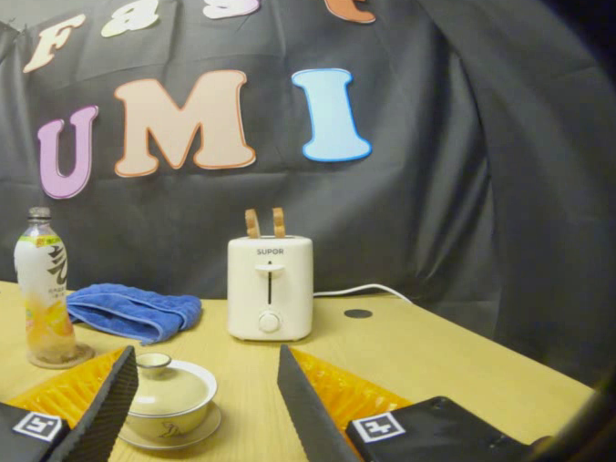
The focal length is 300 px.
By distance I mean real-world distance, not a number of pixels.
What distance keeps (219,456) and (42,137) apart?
100.4 centimetres

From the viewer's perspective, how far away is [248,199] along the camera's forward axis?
70.4 cm

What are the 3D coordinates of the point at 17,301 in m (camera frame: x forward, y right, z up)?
(0.407, -0.646, -0.194)

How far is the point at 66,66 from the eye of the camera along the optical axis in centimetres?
57.6

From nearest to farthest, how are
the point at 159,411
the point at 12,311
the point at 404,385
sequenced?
the point at 159,411 < the point at 404,385 < the point at 12,311

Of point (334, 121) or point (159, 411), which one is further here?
point (334, 121)

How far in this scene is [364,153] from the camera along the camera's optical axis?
0.71 metres

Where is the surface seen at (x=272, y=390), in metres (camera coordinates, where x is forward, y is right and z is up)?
(0.275, -0.025, -0.194)

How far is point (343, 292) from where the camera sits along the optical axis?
0.72 metres

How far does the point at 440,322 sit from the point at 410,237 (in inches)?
10.59

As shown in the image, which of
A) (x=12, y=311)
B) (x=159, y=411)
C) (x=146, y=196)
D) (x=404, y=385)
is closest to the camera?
(x=159, y=411)

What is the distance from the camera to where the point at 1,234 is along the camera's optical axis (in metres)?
0.52

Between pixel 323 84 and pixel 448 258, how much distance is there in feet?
1.97

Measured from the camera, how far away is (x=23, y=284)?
206 millimetres

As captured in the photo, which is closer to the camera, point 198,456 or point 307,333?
point 198,456

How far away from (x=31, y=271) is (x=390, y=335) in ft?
1.68

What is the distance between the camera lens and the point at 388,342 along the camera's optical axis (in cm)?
41.7

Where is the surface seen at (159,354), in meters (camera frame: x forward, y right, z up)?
(0.174, -0.101, -0.104)

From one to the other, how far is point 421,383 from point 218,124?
73.5cm

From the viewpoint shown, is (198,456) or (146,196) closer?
(198,456)

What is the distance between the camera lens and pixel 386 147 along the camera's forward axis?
2.300 ft

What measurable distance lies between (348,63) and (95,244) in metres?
0.93

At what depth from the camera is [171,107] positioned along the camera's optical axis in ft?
2.15
